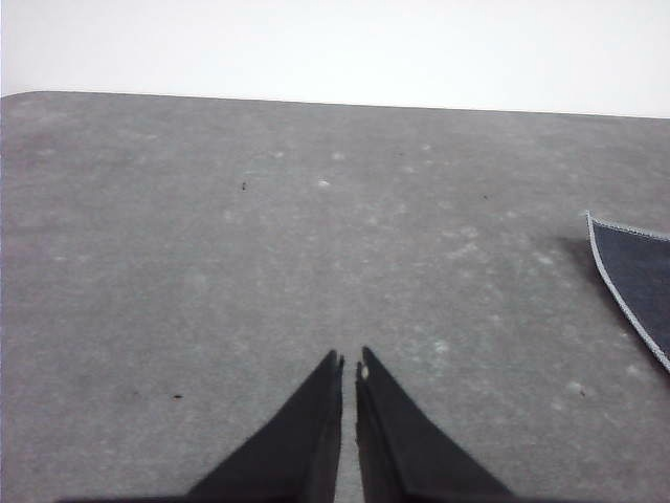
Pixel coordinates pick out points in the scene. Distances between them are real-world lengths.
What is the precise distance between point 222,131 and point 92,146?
14.2cm

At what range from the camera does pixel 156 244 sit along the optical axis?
36.6cm

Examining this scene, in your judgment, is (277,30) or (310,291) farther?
(277,30)

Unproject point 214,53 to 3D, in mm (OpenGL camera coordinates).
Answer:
(-186, 272, -661)

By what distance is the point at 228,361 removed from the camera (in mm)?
272

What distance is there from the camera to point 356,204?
44.6cm

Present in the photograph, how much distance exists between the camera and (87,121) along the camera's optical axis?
0.58 meters

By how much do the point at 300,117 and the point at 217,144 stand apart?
0.15 metres

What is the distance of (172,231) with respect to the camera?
1.259 feet

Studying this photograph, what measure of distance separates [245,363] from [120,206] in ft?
0.72

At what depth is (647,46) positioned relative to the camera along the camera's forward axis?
0.69m

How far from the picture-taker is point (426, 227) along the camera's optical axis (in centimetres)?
41.8

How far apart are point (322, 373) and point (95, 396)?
7.46 inches

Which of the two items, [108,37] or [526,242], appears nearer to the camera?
[526,242]

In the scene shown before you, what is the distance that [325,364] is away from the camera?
0.384 ft

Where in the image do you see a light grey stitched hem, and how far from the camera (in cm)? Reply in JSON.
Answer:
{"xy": [611, 285], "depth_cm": 35.0}

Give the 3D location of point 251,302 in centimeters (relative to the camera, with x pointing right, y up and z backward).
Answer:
(-6.5, -3.4, -31.7)

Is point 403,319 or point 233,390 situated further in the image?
point 403,319
